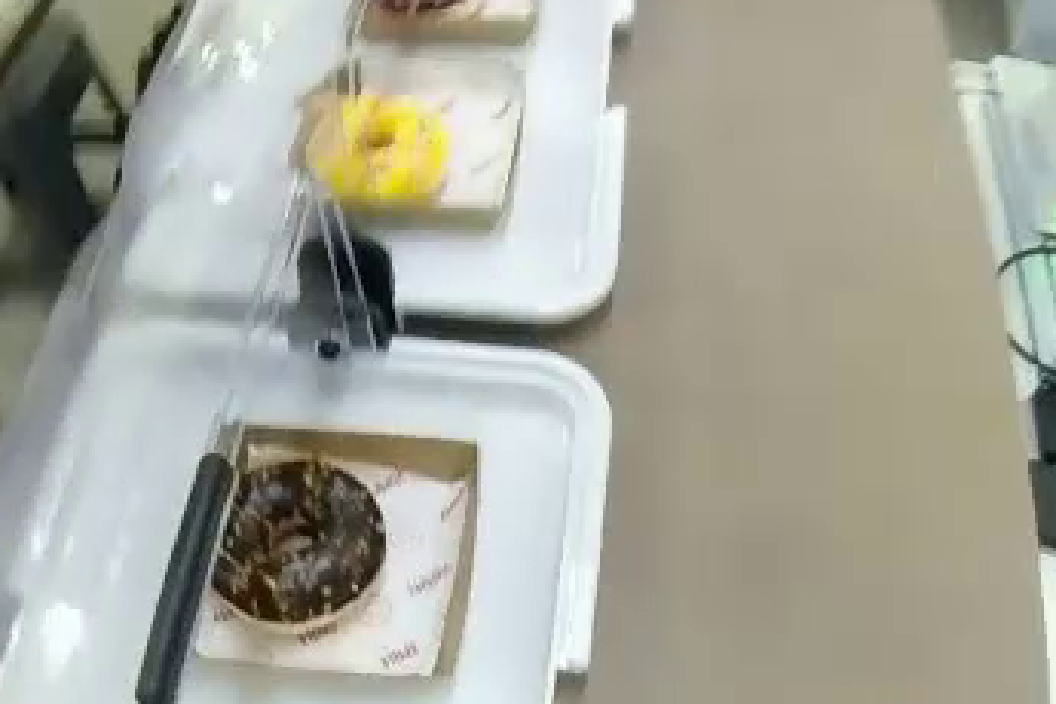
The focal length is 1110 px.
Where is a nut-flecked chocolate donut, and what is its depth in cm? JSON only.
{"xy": [301, 552], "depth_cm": 55.2}
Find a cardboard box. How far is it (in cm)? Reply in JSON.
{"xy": [497, 16], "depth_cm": 74.9}
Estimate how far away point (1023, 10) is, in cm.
183.1
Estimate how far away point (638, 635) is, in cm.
57.1
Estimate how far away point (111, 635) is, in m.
0.544
